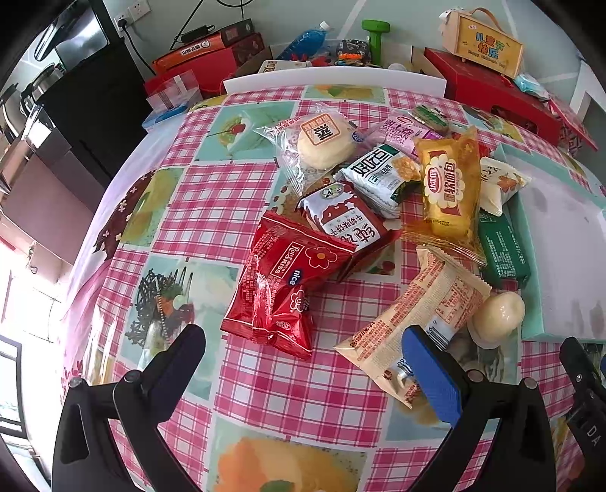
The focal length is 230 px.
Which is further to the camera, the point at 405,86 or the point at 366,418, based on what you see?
the point at 405,86

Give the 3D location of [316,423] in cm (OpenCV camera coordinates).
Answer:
(1.0, 11.3, 13.2)

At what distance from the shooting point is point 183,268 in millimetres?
200

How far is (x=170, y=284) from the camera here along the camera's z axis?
7.73 inches

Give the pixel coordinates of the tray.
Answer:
[530,302]

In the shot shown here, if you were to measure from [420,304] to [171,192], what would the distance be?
0.950 feet

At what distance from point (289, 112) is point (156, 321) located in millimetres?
295

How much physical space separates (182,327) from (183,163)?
0.216 metres

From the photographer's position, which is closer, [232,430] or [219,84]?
[232,430]

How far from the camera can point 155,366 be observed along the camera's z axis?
0.067m

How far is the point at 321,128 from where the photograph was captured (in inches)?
7.54

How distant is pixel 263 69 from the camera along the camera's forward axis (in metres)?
0.387

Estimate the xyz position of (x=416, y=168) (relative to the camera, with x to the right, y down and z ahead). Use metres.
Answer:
(0.105, -0.085, 0.184)

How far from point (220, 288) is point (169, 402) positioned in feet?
0.417

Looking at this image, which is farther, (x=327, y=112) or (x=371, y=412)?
(x=327, y=112)

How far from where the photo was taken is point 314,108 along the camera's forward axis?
266mm

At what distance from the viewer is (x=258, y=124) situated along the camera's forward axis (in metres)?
0.268

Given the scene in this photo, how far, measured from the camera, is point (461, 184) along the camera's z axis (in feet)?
0.443
